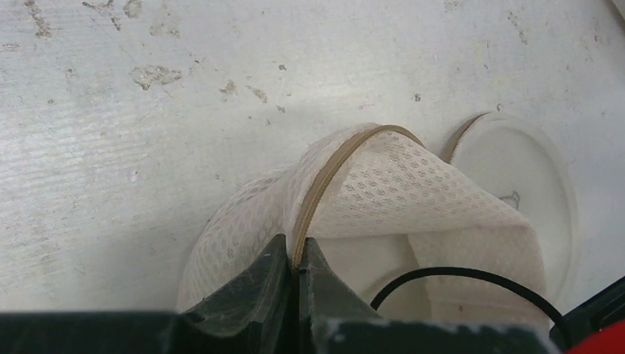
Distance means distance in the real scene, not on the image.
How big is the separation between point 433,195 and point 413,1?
0.152 metres

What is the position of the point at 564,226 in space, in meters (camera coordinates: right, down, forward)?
(0.207, 0.041, 0.323)

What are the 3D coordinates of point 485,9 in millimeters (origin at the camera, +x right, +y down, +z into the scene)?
(126, -121, 295)

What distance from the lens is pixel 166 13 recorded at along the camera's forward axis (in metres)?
0.193

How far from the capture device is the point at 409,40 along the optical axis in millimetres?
260

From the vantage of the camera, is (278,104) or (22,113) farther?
(278,104)

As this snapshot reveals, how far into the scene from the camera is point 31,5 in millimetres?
168

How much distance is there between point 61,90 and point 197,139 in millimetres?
60

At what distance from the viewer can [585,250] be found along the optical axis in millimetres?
335

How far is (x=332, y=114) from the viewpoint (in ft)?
0.755

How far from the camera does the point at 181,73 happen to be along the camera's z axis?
0.194 metres

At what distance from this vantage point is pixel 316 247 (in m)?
0.124

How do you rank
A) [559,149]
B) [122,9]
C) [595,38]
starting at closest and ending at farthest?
[122,9] → [559,149] → [595,38]

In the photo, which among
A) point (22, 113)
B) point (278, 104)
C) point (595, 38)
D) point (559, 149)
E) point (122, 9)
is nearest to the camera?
point (22, 113)

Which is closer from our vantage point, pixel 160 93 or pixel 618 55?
pixel 160 93

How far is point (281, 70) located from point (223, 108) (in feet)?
0.130

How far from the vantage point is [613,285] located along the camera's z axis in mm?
357

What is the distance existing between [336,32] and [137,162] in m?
0.133

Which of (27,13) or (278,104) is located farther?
(278,104)

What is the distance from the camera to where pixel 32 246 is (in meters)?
0.161

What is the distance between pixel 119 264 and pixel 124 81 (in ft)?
0.271

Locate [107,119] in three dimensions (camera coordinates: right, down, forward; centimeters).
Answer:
(-9.2, -2.6, 17.7)

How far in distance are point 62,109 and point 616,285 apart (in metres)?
0.449
